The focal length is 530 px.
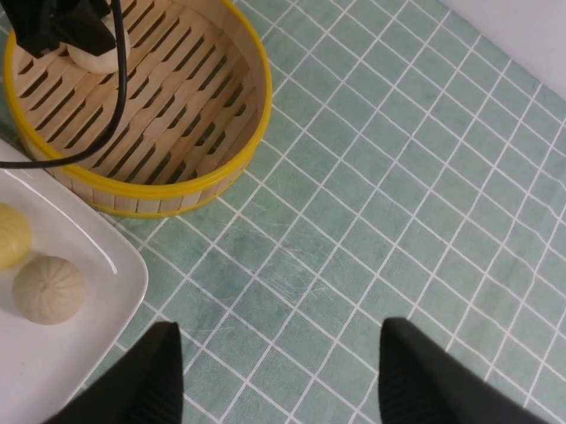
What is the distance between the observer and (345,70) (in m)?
0.594

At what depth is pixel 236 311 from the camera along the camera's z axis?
47.1cm

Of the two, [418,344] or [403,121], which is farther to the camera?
[403,121]

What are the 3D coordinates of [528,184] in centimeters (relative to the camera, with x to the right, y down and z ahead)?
(27.4, -3.0, 61.6)

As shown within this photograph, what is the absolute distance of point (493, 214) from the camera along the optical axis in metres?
0.588

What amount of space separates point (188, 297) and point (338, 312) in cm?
14.0

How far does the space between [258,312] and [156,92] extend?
222 millimetres

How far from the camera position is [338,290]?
1.662 ft

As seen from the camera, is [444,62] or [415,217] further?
[444,62]

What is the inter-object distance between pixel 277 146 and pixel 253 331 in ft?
0.610

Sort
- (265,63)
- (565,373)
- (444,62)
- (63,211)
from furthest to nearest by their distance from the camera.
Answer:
1. (444,62)
2. (565,373)
3. (265,63)
4. (63,211)

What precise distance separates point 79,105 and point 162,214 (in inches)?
4.73

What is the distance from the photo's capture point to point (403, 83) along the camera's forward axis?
612 millimetres

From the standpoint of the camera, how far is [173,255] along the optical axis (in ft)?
1.545

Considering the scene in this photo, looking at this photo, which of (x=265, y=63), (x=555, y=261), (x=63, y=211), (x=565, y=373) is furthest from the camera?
(x=555, y=261)

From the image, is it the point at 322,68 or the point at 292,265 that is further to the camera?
the point at 322,68

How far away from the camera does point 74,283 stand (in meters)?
0.403

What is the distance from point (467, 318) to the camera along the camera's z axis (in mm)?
537

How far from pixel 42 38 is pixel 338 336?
34.0cm

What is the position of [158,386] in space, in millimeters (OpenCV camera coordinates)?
(-22, 31, 94)

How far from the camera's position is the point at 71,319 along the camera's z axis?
0.422 meters

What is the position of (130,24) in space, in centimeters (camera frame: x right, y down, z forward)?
(-14.5, -17.8, 50.5)

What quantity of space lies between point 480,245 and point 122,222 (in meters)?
0.363
